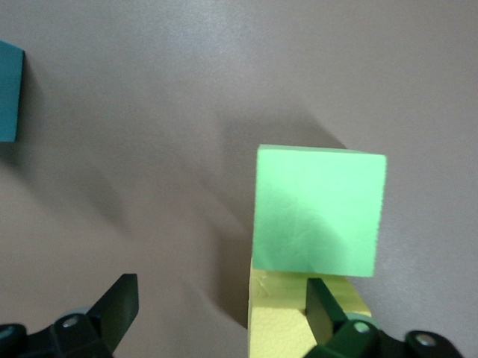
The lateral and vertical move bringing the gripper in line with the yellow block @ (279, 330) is 1.1 inches to the right and 0.3 inches down.
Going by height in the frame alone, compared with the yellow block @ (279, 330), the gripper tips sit higher.
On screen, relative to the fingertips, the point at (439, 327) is lower.
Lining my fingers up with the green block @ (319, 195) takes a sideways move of 1.8 inches to the right.
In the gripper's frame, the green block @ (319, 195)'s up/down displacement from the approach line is 2.3 inches up.
